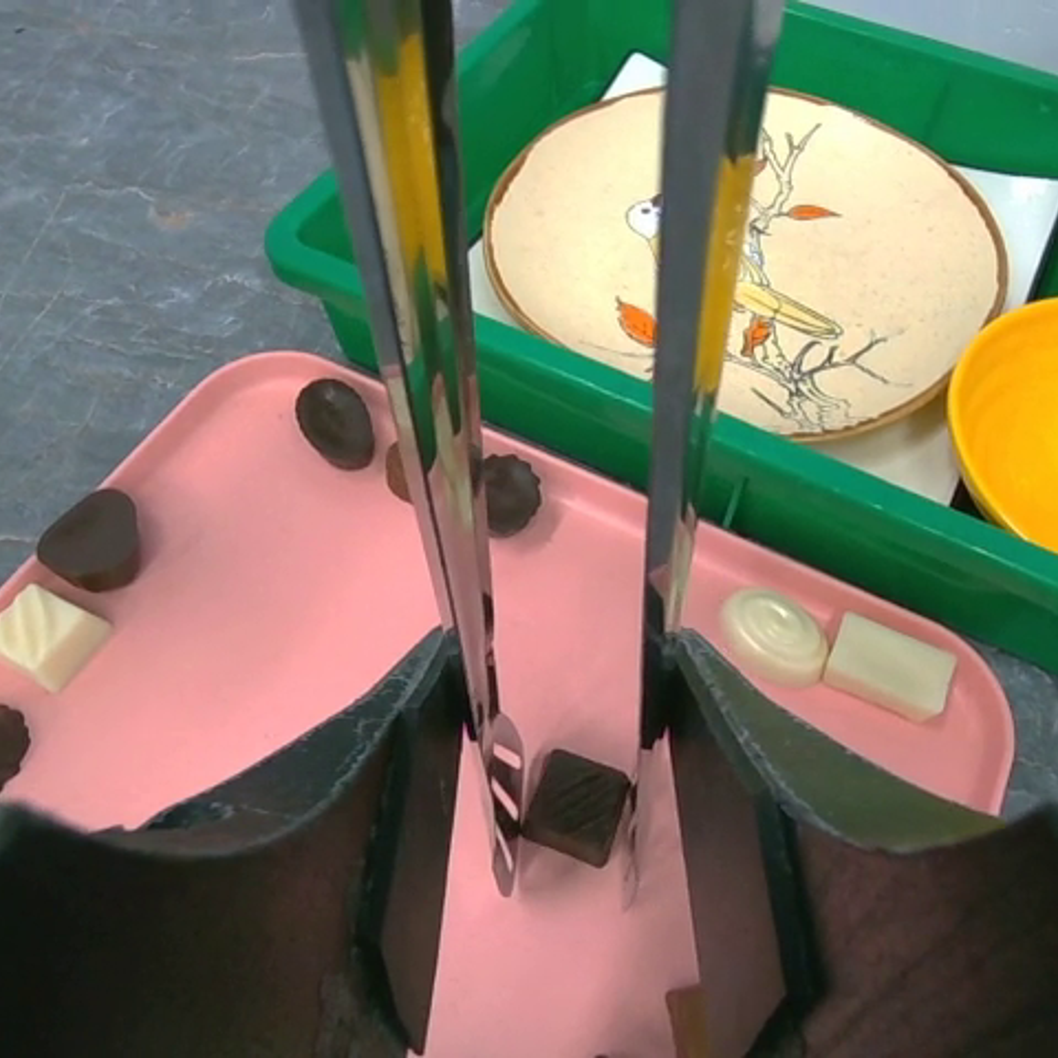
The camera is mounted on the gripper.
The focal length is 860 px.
The physical width of the dark chocolate near (x=89, y=545) comes out to 3.0 cm.
The distance from the camera to the pink tray near (x=281, y=594) comes out to 29.0 cm.
The distance separating the cream-white round chocolate near (x=774, y=638) and the pink tray near (x=281, y=594) is roughly 16.4 cm.
The estimated depth of the dark chocolate near (x=89, y=545) from the camera is 27.7 cm.
